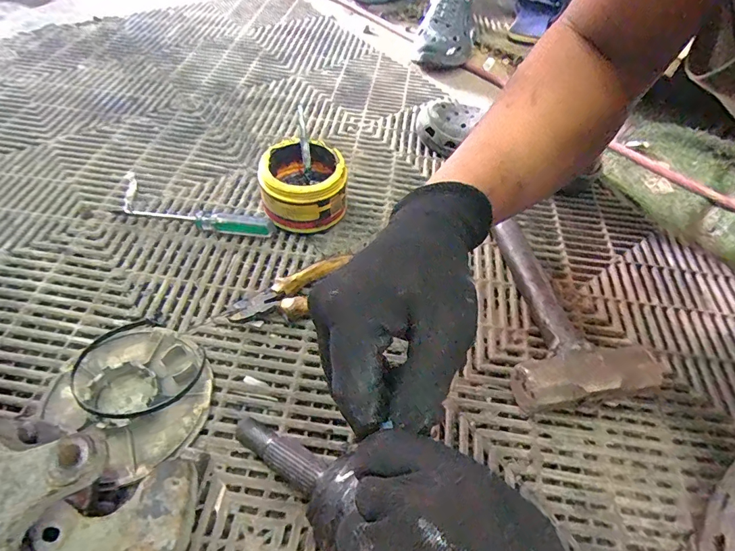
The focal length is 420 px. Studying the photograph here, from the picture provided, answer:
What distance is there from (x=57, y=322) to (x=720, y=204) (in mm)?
848

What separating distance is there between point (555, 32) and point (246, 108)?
0.50 metres

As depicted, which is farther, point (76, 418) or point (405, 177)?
point (405, 177)

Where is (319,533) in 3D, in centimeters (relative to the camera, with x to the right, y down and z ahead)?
(-3.1, 16.7, 27.1)

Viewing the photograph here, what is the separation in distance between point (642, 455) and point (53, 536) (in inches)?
17.53

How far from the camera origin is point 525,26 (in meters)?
0.87

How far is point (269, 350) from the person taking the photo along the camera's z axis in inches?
16.35

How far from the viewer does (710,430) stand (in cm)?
38.7

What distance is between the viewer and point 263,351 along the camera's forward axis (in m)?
0.41

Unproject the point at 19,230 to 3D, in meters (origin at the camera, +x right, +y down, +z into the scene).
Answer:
(-0.382, -0.049, 0.459)

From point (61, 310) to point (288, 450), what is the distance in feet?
0.91

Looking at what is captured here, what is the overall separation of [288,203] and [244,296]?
113 millimetres

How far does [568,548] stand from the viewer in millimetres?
327

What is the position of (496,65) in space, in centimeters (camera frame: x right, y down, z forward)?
(25.7, -42.1, 83.6)

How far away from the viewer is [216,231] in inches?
19.34

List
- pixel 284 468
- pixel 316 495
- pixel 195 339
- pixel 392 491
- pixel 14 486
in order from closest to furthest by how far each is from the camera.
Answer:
pixel 392 491
pixel 14 486
pixel 316 495
pixel 284 468
pixel 195 339

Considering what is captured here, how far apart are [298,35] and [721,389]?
863mm

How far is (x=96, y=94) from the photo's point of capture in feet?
2.05

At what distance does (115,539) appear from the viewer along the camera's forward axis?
23.4 centimetres

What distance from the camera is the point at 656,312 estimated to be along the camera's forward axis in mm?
462

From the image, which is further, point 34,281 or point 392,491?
point 34,281

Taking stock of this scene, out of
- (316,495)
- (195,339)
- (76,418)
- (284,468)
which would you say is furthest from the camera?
(195,339)

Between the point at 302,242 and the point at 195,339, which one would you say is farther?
the point at 302,242
